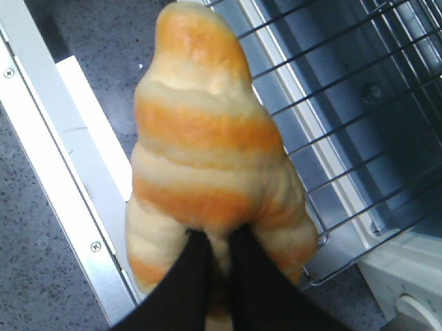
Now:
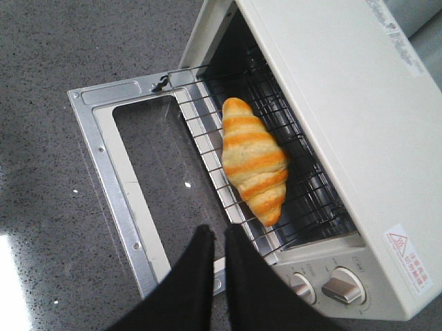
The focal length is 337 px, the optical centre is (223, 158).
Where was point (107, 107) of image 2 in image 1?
out of view
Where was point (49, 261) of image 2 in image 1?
out of view
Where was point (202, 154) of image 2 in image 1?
hidden
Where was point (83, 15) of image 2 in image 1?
out of view
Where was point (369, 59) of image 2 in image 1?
out of view
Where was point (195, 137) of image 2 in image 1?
hidden
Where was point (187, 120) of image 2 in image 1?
out of view
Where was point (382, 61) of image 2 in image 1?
out of view
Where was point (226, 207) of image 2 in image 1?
hidden
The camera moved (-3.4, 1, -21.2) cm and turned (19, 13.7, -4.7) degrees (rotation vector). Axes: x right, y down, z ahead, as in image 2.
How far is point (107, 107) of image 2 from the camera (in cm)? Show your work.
Same point in image 1: out of view, so can't triangulate
Estimated depth ≈ 41.2 cm
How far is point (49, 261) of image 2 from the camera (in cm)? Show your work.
Same point in image 1: out of view, so can't triangulate
Estimated depth ≈ 36.0 cm
